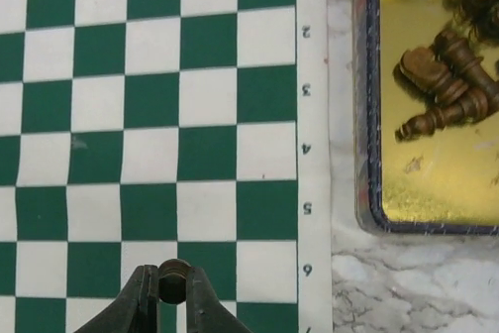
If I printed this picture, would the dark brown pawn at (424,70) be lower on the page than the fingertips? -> no
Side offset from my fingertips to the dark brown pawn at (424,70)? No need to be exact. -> 5 in right
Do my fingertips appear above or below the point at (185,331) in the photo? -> above
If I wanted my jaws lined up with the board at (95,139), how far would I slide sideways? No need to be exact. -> 2 in left
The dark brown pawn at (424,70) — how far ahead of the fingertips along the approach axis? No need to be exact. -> roughly 5 in
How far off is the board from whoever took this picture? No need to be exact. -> roughly 11 in
